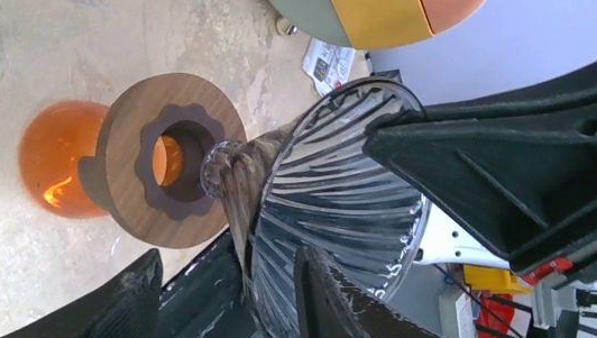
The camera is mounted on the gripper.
> Which one is closer to the lens, point [525, 15] or point [148, 61], in this image?
point [148, 61]
> Nearer to camera: point [389, 219], or point [31, 146]?
point [389, 219]
> Using depth, how far is point [389, 219] from point [525, 15]?
0.471 m
